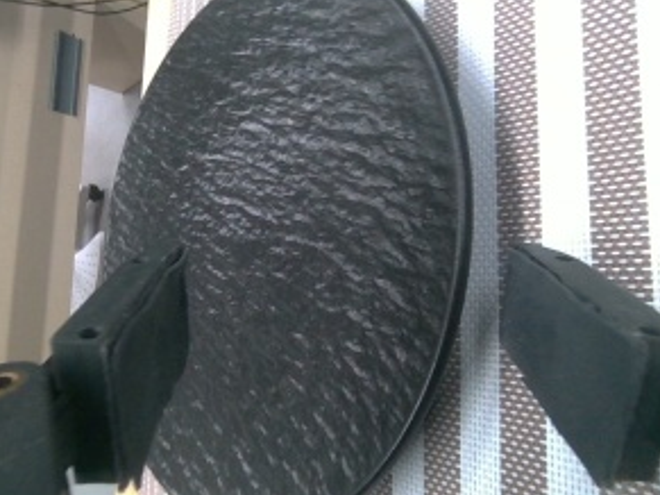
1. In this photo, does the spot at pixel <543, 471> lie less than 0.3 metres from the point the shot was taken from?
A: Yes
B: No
A
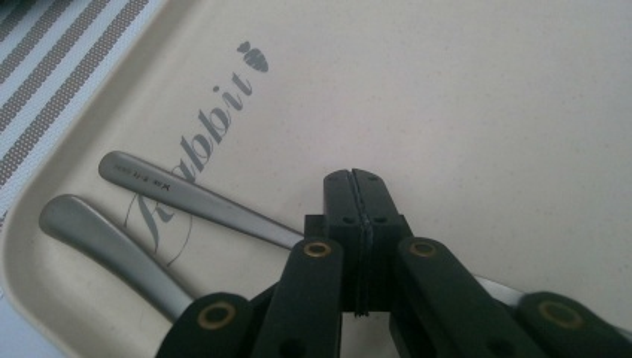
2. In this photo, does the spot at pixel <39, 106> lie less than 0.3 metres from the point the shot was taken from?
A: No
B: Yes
B
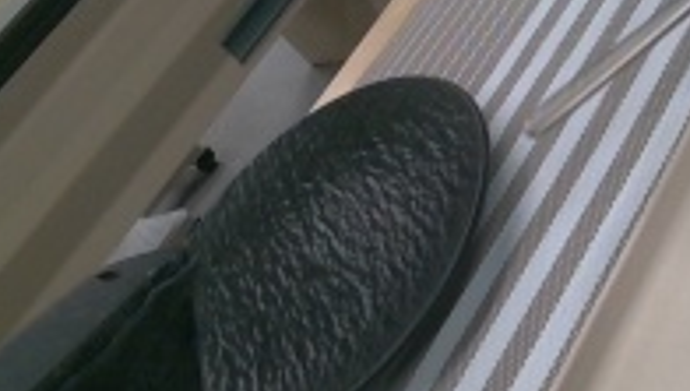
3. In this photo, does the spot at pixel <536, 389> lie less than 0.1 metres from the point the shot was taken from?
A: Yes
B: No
B
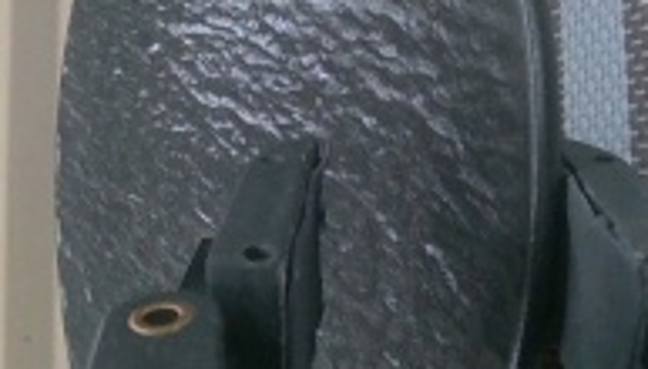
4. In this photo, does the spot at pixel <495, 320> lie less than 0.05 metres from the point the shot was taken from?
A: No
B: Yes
A
